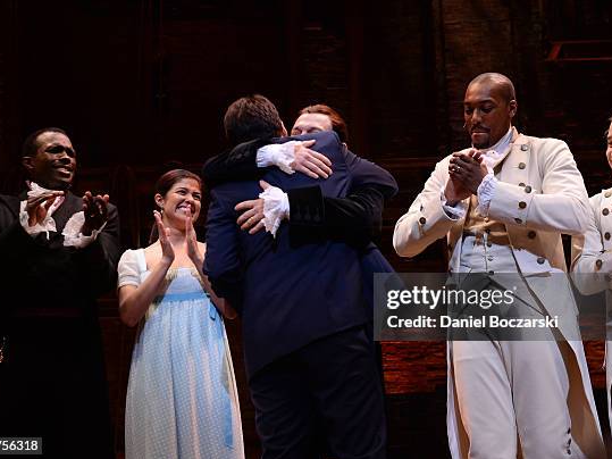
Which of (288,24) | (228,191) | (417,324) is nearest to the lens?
(228,191)

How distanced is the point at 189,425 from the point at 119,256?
1037mm

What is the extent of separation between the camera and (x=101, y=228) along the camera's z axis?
8143 mm

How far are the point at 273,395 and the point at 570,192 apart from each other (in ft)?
5.28

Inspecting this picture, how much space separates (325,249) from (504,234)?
1.05 m

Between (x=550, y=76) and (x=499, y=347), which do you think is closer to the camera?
(x=499, y=347)

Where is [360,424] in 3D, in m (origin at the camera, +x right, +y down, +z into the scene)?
(0.18, 0.66, 6.08)

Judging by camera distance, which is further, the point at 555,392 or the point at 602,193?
the point at 602,193

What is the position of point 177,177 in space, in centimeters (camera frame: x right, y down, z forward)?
(-64, -26, 894)

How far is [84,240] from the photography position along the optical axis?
794 centimetres

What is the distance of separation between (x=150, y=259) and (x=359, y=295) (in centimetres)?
252

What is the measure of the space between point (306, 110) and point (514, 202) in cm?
170

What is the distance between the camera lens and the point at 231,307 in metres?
7.56

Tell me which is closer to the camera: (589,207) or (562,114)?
(589,207)

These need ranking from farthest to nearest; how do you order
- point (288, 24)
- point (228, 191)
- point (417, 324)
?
point (288, 24)
point (417, 324)
point (228, 191)

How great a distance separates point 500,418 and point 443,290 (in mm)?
820

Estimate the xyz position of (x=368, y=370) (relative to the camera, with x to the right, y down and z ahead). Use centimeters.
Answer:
(21, 49, 619)

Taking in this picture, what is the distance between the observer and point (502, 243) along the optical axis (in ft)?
23.4

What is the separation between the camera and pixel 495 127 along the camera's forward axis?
7.42 m

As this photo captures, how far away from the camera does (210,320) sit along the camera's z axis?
8407 millimetres

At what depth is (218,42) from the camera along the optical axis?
720 inches

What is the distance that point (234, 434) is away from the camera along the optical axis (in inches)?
316

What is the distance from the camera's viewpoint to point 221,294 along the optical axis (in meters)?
6.72
